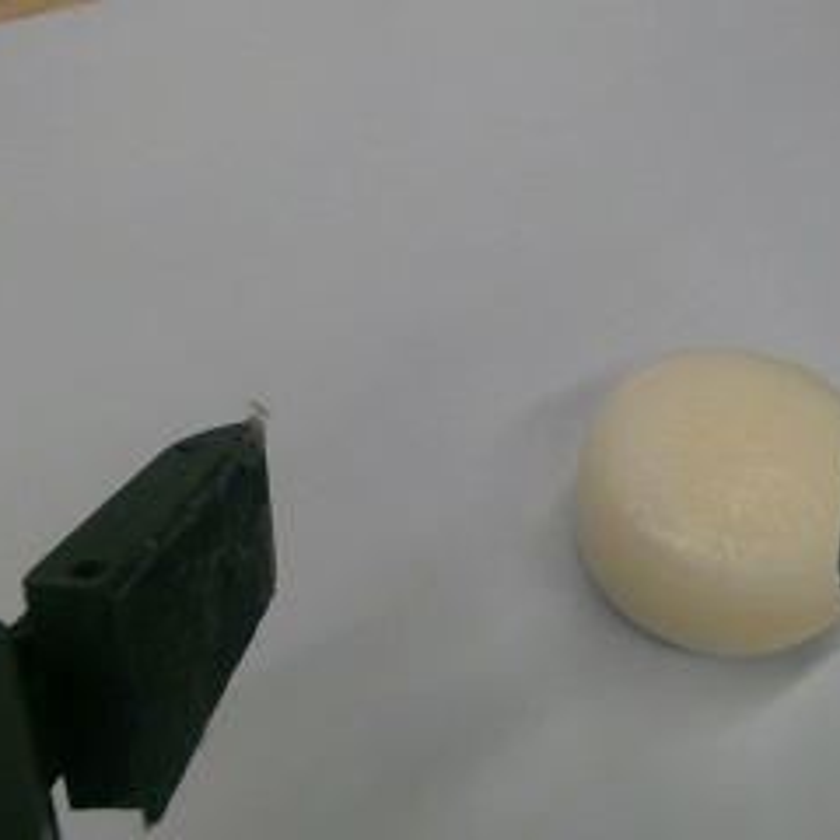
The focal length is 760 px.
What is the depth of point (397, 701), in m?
0.160
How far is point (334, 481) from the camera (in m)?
0.191
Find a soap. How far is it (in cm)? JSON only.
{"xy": [719, 446], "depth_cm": 15.5}
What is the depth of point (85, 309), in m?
0.222
